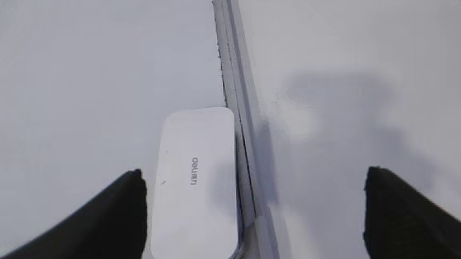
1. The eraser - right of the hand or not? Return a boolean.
False
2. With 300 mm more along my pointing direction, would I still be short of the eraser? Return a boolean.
False
